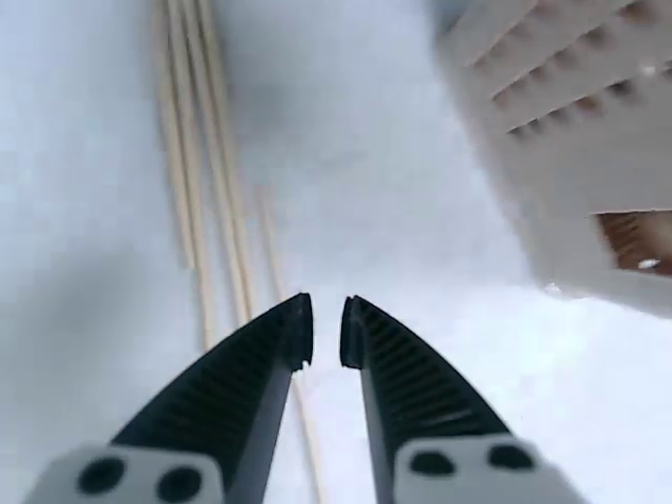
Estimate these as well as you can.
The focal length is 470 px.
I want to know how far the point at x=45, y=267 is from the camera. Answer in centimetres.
20.4 cm
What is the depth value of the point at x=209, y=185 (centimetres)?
21.3 cm
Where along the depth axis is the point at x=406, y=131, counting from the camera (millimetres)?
224 mm
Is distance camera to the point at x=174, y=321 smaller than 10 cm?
no
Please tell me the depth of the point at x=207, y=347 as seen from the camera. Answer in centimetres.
21.1 cm
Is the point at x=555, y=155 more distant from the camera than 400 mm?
no
